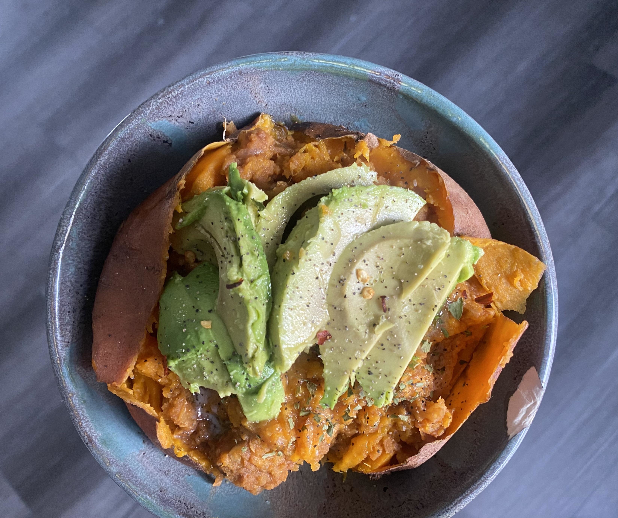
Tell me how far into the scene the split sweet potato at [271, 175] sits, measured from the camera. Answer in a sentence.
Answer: It's roughly 24.5cm from the lens.
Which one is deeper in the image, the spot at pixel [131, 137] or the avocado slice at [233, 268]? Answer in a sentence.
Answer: I'd go with the spot at pixel [131, 137].
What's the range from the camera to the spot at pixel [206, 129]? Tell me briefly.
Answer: 27.3cm from the camera.
